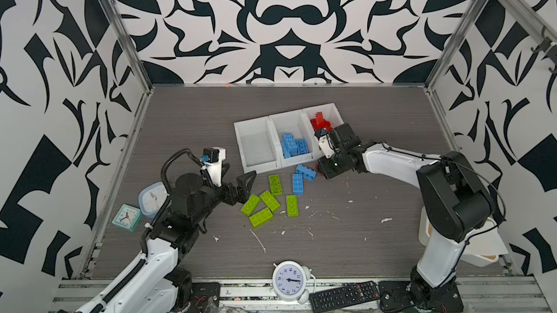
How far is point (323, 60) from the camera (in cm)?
120.0
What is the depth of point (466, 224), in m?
0.49
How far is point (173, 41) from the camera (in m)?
1.11
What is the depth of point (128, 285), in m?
0.49
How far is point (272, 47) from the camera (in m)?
1.16
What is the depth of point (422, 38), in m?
1.13
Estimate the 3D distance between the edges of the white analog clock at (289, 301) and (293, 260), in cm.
9.0
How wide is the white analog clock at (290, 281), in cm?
8.4
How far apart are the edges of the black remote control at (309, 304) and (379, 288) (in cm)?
18.5
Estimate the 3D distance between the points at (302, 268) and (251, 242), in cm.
16.5
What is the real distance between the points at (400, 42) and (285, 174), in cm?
66.9
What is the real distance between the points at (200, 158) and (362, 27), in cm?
76.4
